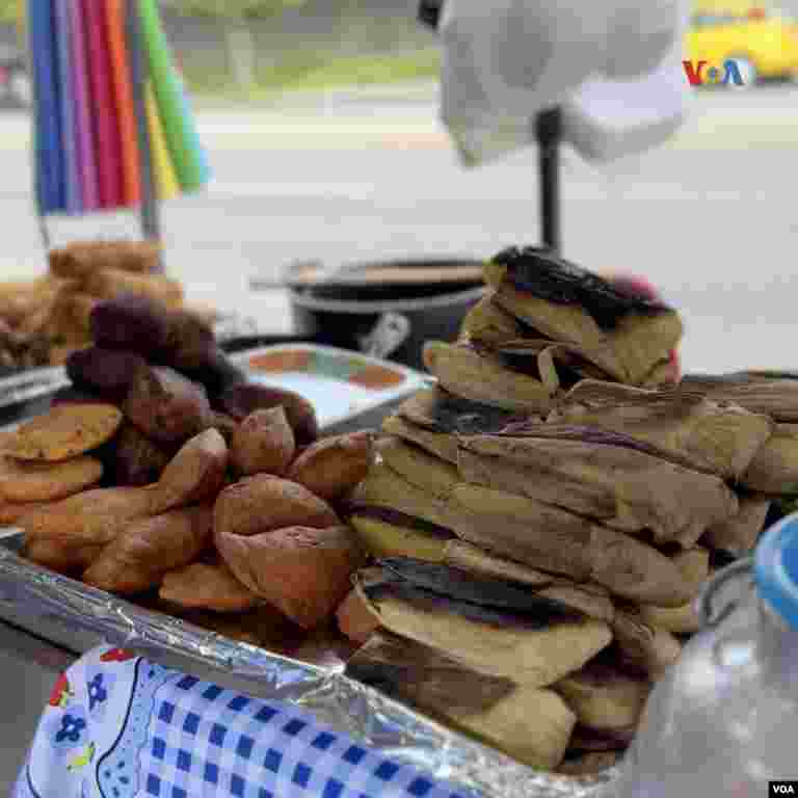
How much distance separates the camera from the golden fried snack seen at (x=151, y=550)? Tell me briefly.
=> Around 114.1 centimeters.
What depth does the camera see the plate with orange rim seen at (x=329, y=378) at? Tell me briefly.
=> Maybe 157.0 centimeters.
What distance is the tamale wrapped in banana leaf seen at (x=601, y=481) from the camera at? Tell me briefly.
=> It's 97.5 centimeters away.
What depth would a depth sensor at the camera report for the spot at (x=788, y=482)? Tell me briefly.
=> Maybe 102.3 centimeters.
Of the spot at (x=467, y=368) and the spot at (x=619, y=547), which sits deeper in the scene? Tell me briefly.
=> The spot at (x=467, y=368), by depth.
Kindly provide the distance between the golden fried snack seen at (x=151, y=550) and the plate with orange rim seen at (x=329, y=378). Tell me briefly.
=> About 46.5 centimeters.
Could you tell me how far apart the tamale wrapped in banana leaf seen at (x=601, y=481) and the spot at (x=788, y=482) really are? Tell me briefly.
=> They're about 12.8 centimeters apart.
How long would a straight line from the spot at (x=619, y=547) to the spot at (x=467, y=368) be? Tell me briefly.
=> Close to 19.3 centimeters.
